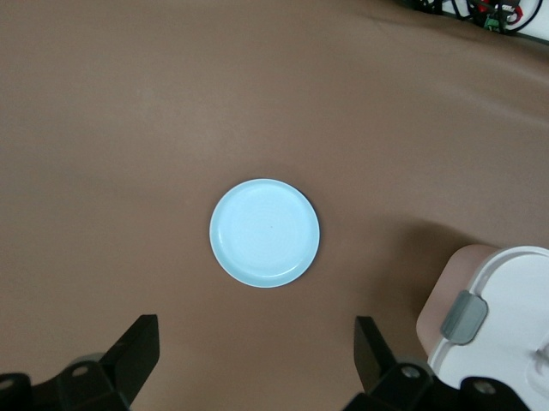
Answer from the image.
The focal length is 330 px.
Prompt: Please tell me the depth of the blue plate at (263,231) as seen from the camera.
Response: 0.570 m

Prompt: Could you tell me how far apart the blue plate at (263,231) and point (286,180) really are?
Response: 0.096 m

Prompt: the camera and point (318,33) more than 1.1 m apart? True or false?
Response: false

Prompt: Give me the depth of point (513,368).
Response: 0.410 m

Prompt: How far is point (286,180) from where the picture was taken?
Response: 0.566 m

